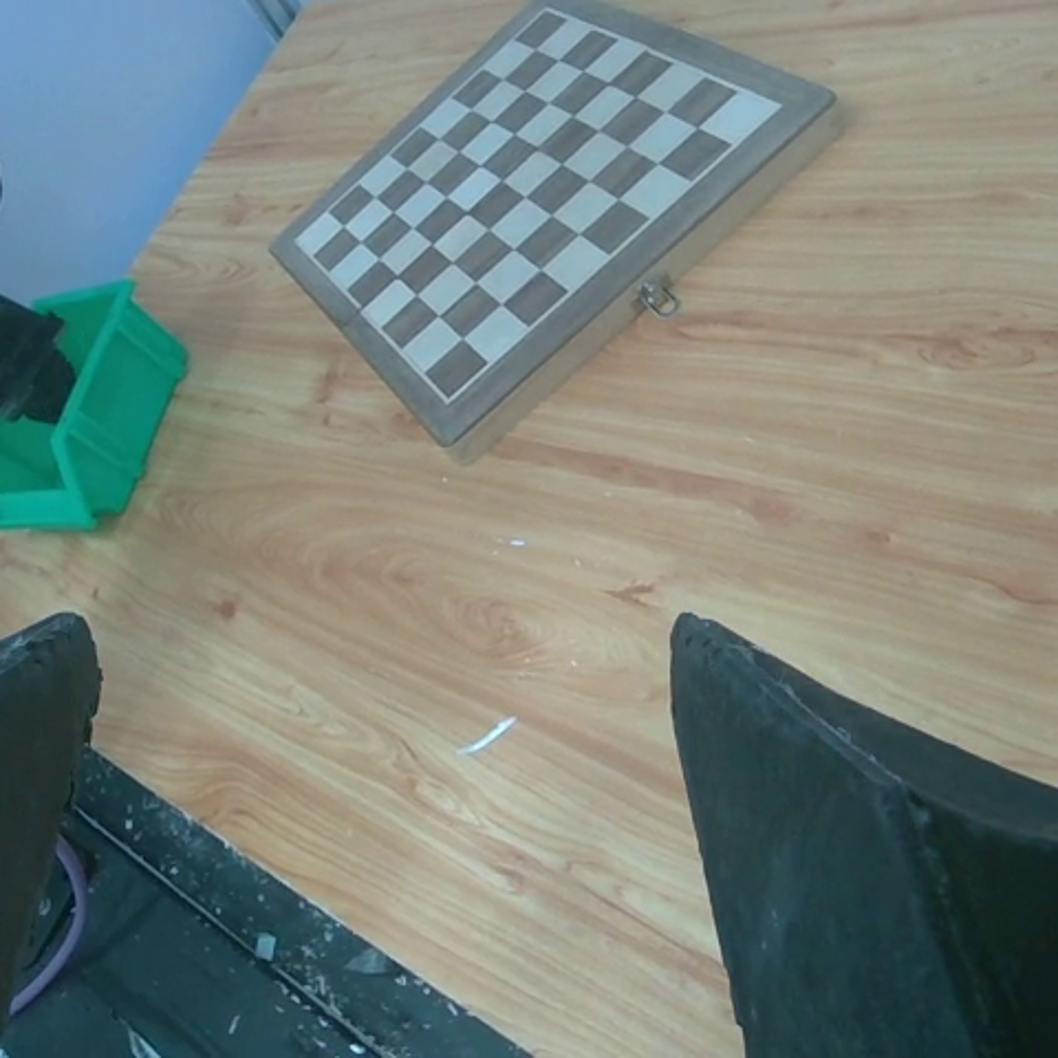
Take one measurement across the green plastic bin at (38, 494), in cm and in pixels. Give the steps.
Actual size ≈ 18.9 cm
Edges: (17, 527), (132, 298)
Apparent size = √((132 - 17)² + (527 - 298)²) = 256 px
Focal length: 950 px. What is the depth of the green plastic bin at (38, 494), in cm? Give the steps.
Depth = focal length · actual size / apparent size = 950 · 18.9 / 256 = 70.1 cm
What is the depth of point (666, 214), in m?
0.531
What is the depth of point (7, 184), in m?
0.809
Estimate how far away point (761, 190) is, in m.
0.525
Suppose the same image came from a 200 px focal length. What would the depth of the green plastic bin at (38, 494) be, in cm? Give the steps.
Depth = focal length · actual size / apparent size = 200 · 18.9 / 256 = 14.8 cm
